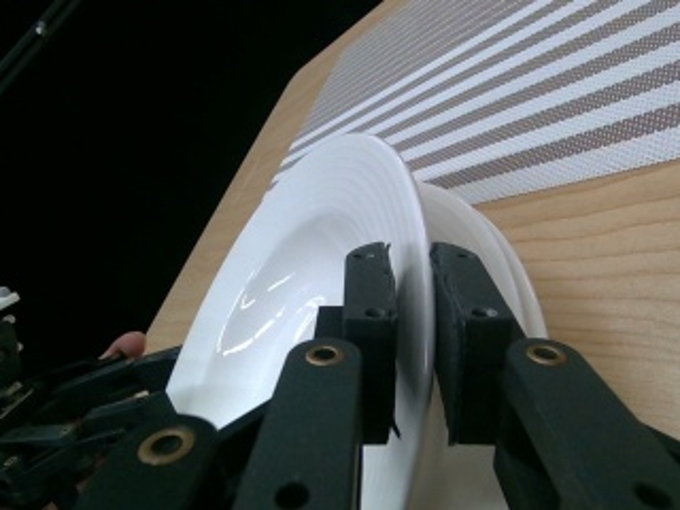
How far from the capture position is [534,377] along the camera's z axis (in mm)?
64

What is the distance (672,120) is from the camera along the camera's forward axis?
154 mm

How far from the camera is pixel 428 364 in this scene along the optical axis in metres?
0.083

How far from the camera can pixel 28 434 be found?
226mm

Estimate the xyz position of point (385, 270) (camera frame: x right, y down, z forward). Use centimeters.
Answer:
(0.9, 0.3, 9.3)

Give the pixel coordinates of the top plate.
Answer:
(347, 228)

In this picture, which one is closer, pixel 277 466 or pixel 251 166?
pixel 277 466

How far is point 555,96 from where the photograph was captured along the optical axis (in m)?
0.211

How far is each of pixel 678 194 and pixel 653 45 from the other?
79 mm

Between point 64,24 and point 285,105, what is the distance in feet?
2.573

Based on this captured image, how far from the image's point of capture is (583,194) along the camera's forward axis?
0.557ft

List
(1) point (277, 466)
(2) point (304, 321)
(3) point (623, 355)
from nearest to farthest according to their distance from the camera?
(1) point (277, 466) < (3) point (623, 355) < (2) point (304, 321)

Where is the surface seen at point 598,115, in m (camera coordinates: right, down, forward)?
(0.107, -0.058, 0.183)

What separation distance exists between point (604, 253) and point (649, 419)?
0.185ft

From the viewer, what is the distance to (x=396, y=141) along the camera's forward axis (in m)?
0.323

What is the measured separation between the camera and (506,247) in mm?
155

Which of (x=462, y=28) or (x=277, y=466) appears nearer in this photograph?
(x=277, y=466)

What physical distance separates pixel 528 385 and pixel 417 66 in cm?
34.5
